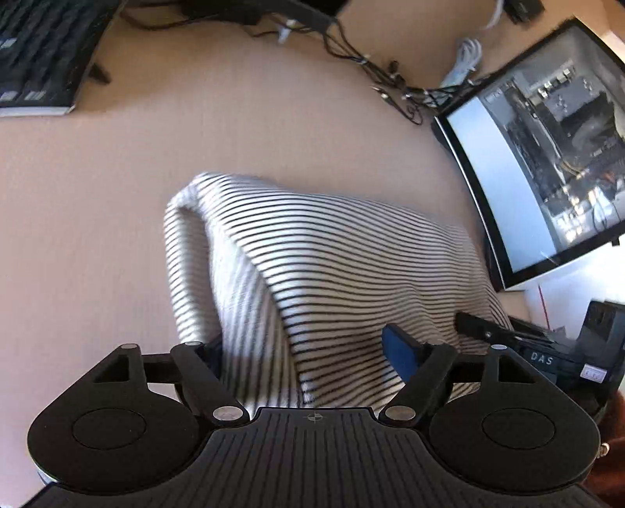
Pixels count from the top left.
<question>Quick one: depth of the wooden desk at pixel (97, 215)?</question>
<answer>13.6cm</answer>
<question>camera to point (259, 44) distance pls</question>
<answer>30.5cm</answer>
<question>distance camera the monitor at pixel (547, 156)</question>
<answer>32.8cm</answer>
<question>which is deeper point (155, 78) or point (205, 180)</question>
<answer>Point (155, 78)</answer>
<question>Give me the range from the camera to point (384, 32).</question>
<answer>36.4cm</answer>
<question>Distance, point (155, 294) to point (155, 78)?</question>
<answer>20.3cm</answer>
